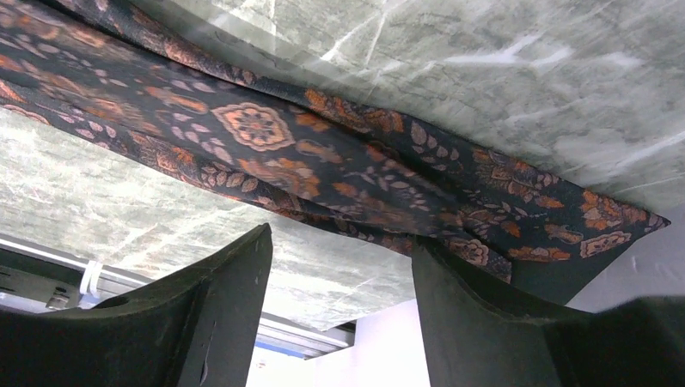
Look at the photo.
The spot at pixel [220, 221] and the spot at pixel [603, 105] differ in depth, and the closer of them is the spot at pixel [603, 105].
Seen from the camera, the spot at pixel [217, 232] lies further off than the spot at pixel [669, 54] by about 0.097 m.
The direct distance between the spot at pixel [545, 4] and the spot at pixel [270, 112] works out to 0.067 m.
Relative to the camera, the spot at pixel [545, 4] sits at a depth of 0.072 m.
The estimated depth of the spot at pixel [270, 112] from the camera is 0.097 m.
